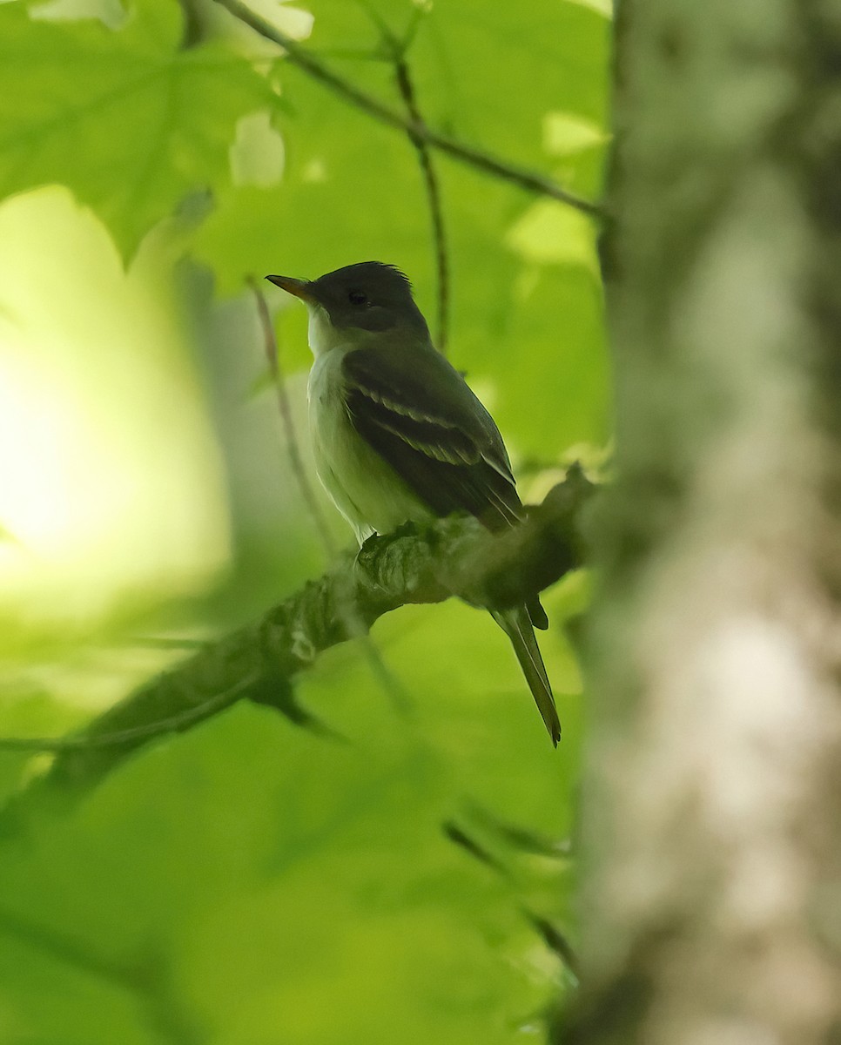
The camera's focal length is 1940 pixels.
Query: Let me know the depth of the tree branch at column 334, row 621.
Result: It's 50.7 centimetres away.
